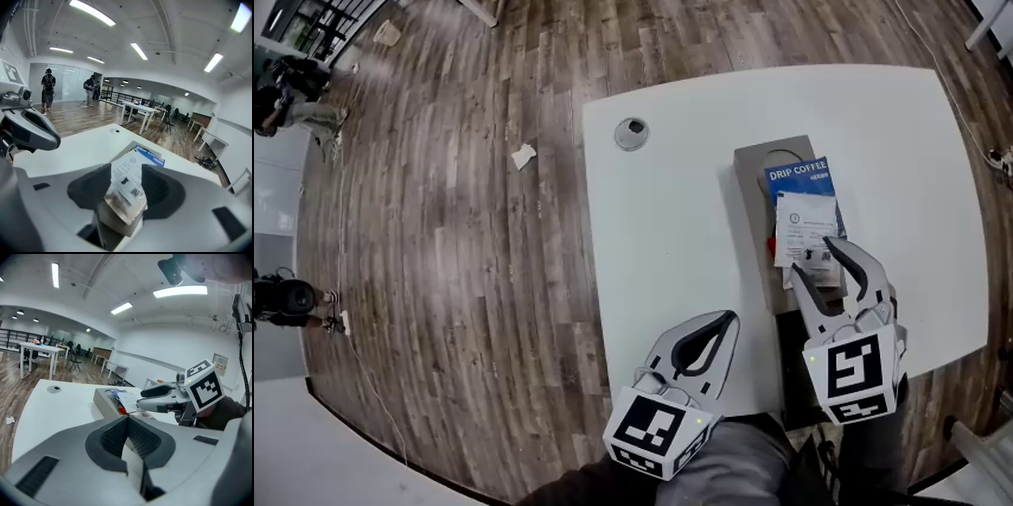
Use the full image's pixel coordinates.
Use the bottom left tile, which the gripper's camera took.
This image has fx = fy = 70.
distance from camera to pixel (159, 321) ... 2.4 metres.
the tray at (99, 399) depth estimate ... 0.3 metres.
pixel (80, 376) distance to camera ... 2.3 metres.
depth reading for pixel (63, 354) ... 4.1 metres.
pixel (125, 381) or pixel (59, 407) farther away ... Pixel (125, 381).
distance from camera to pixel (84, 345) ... 5.0 metres.
